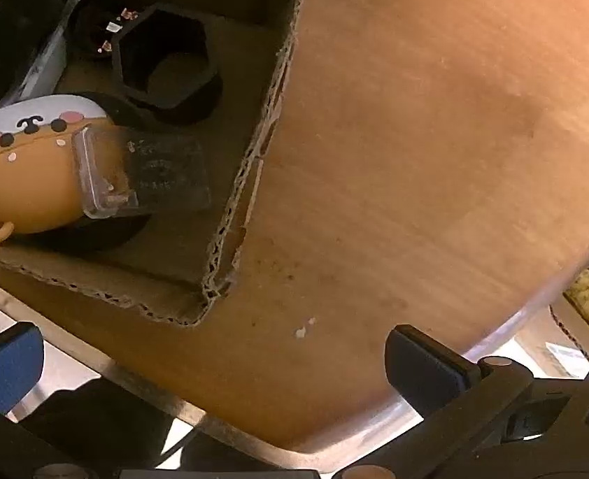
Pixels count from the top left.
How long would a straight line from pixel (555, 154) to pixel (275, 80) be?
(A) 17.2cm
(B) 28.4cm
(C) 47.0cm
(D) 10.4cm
A
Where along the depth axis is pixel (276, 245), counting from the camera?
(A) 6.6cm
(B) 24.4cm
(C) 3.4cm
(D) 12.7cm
B
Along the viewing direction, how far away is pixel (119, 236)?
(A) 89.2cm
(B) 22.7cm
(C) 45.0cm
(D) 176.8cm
B
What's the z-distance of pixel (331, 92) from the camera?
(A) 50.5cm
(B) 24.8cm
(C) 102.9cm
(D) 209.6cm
B
